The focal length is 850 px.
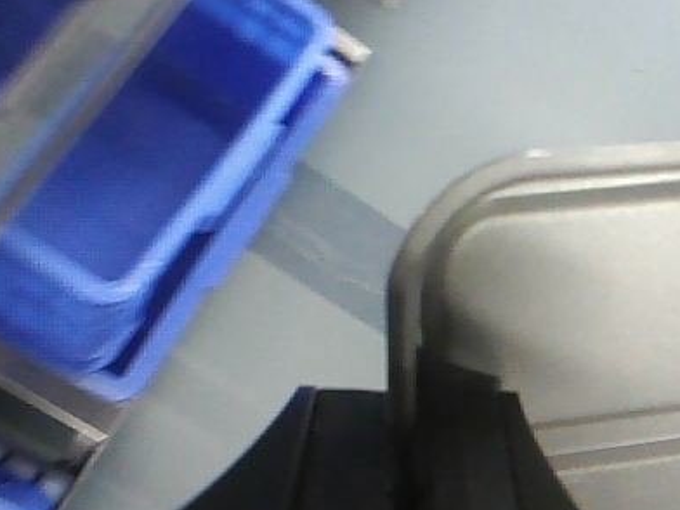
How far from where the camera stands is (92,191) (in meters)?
0.961

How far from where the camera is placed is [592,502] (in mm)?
147

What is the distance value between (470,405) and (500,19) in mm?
1040

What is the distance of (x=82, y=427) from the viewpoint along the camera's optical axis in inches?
29.55

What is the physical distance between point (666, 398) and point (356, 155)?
0.965 metres

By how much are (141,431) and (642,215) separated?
0.976 meters

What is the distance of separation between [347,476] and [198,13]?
2.758 ft

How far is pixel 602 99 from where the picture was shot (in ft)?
3.613

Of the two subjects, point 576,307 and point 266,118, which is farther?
point 266,118

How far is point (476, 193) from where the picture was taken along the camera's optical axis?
0.404ft

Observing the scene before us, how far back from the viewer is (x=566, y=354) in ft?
0.444

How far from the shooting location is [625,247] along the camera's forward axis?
13.2 centimetres

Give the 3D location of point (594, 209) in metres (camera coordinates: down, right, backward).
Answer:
(-0.007, 0.039, -0.129)

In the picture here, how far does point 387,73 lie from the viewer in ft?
3.644

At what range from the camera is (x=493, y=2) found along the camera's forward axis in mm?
1083

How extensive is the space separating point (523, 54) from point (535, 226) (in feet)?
3.305

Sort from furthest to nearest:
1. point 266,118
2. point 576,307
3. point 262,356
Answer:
1. point 262,356
2. point 266,118
3. point 576,307

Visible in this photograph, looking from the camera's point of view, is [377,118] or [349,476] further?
[377,118]

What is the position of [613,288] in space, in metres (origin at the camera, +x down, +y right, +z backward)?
(0.005, 0.043, -0.134)

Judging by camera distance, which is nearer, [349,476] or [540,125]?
[349,476]

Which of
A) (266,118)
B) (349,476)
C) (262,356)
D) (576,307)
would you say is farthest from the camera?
(262,356)

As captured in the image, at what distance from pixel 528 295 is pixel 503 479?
43 millimetres

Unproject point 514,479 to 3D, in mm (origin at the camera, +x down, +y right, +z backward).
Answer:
(25, 19, -94)
